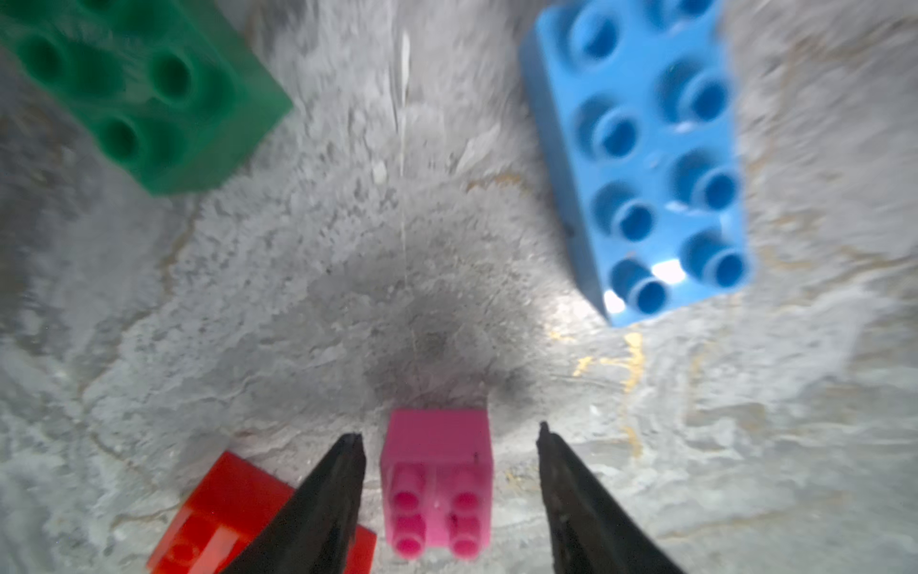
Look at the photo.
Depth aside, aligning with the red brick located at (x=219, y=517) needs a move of 7.0 centimetres to the left and 1.8 centimetres down.
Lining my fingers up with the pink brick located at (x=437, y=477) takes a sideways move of 0.4 centimetres to the left.
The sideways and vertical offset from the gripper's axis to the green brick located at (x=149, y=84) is 5.5 centimetres to the left and 9.0 centimetres up.
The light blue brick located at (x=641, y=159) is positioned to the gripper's right.
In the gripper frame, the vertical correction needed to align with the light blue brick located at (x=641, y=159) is 7.8 centimetres up.
